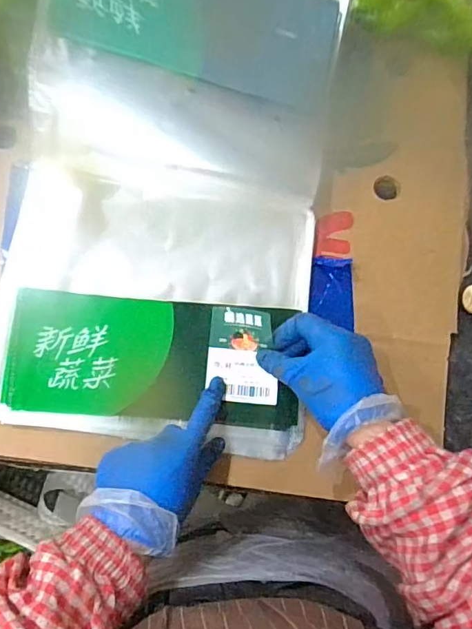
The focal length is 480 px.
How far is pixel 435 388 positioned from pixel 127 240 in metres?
0.288

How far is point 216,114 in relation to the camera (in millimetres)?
439

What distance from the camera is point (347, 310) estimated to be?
1.402 ft

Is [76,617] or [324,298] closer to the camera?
[76,617]

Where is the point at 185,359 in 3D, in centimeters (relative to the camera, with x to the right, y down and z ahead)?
(-4.3, 4.1, 40.3)

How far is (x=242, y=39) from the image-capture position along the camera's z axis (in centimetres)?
45.0

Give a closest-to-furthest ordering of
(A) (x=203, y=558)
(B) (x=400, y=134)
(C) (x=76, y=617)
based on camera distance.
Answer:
(C) (x=76, y=617), (A) (x=203, y=558), (B) (x=400, y=134)

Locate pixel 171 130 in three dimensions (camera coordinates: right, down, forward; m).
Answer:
(-0.055, -0.146, 0.435)

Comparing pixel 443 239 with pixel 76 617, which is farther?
pixel 443 239

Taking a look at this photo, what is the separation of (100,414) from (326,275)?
225 mm

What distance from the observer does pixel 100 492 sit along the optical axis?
31.3cm

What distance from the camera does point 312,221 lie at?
0.435 meters

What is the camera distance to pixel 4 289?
0.416 m

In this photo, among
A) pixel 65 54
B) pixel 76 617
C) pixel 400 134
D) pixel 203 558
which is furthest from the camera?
pixel 400 134

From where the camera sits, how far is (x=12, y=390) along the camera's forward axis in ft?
1.277

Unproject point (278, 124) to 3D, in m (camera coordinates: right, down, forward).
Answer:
(0.034, -0.152, 0.443)

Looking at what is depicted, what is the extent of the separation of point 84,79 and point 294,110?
6.78 inches

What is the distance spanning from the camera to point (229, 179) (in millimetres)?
434

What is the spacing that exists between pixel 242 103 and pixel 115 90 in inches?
4.10

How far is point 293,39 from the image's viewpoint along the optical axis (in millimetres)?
455

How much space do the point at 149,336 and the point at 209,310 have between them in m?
0.055

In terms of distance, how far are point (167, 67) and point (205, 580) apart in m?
0.406
